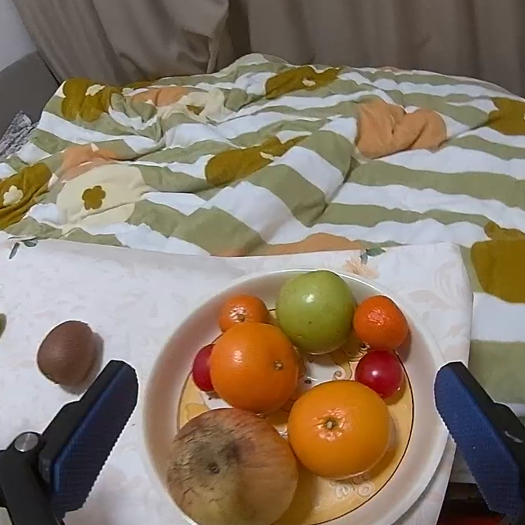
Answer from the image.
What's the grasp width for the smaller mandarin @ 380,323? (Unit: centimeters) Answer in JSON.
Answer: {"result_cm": 3.7}
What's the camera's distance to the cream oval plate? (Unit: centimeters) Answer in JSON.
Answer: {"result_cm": 17.5}
